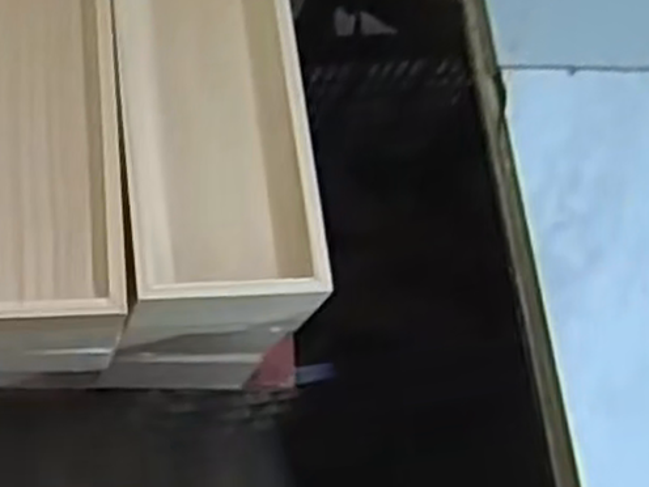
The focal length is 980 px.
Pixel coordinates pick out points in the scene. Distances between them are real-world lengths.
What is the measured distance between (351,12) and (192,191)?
54.2 centimetres

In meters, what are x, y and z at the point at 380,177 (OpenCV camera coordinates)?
(0.052, -0.069, 1.082)

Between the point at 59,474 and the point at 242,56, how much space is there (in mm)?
582

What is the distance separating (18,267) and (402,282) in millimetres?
582

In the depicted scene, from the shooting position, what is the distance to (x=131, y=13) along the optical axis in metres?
0.603

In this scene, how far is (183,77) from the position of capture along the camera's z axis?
60.3 centimetres

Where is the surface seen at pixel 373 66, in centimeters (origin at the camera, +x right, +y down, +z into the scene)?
(4.4, -18.4, 108.0)

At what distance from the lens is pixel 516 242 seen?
508mm

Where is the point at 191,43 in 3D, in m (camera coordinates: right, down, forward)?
(-0.083, -0.123, 0.613)

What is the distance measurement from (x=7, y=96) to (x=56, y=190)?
6.8cm

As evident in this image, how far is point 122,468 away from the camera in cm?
104.8

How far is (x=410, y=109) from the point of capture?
3.471 feet

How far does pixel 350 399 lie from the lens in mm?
1075

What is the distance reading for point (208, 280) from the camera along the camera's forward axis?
0.544m

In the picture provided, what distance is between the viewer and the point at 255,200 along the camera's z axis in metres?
0.584

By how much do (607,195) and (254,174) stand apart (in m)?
0.189

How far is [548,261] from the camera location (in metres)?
0.494

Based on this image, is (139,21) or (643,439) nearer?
(643,439)

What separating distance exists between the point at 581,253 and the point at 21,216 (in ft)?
0.944
